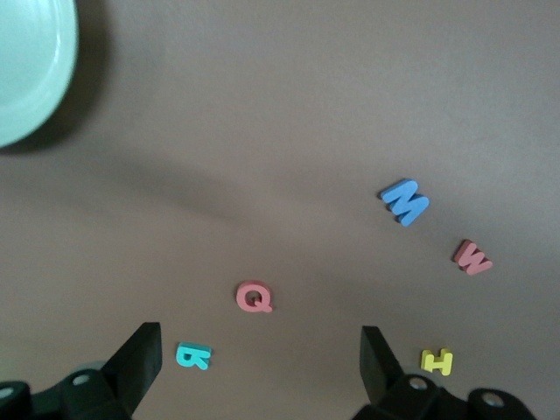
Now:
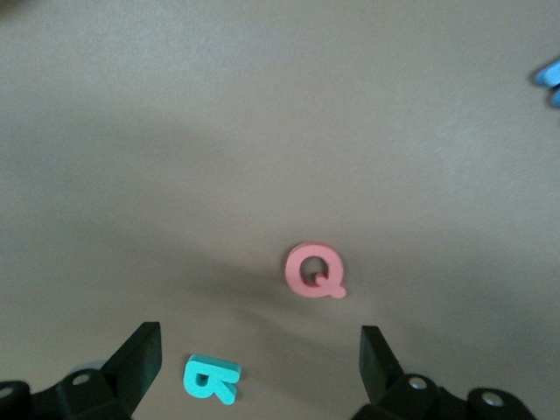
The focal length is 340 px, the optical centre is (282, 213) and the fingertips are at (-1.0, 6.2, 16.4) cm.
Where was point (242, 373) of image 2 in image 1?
[212, 352]
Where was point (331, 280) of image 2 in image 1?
[263, 303]
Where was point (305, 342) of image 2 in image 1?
[250, 335]
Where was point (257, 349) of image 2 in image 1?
[221, 338]
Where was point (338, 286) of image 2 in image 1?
[267, 306]
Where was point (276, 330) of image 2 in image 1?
[231, 328]
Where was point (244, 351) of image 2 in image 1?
[213, 339]
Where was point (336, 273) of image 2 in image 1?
[266, 300]
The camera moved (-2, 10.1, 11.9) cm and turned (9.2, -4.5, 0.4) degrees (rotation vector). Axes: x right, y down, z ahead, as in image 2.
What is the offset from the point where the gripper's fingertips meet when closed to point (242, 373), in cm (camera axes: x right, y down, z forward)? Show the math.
Same point in image 1: (212, 352)
Lens distortion: small
With the camera's turn undone = (212, 352) rotated by (-9.2, 4.5, -0.4) degrees = (236, 419)
Shift in y = 419 − 373 = 46 px
Pixels from centre = 419 − 213 = 206 px
Depth = (focal length × move down − pixels from centre × move ahead) / shift = (340 × 10.1 − 206 × 11.9) / 46 = (3434 − 2451.4) / 46 = 982.6 / 46 = 21.4 cm
Right of the camera = (x − centre x) × depth / focal length = (242 − 282) × 21.4 / 340 = -2.5 cm
Down from the camera = (y − centre y) × depth / focal length = (373 − 213) × 21.4 / 340 = 10.1 cm
From the fingertips = (right, down, depth) − fingertips = (-2.5, 10.1, 21.4) − (-1.0, 6.2, 16.4) = (-1.5, 3.9, 5.0) cm
Between the fingers? no
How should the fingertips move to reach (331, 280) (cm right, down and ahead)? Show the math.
Same point in image 1: (263, 303)
Lens distortion: small
With the camera's turn undone = (263, 303) rotated by (-9.2, 4.5, -0.4) degrees = (290, 364)
Shift in y = 364 − 280 = 84 px
Pixels from centre = 364 − 213 = 151 px
Depth = (focal length × move down − pixels from centre × move ahead) / shift = (340 × 10.1 − 151 × 11.9) / 84 = (3434 − 1796.9) / 84 = 1637.1 / 84 = 19.5 cm
Right of the camera = (x − centre x) × depth / focal length = (331 − 282) × 19.5 / 340 = 2.8 cm
Down from the camera = (y − centre y) × depth / focal length = (280 − 213) × 19.5 / 340 = 3.8 cm
From the fingertips = (right, down, depth) − fingertips = (2.8, 3.8, 19.5) − (-1.0, 6.2, 16.4) = (3.8, -2.4, 3.1) cm
Between the fingers? no
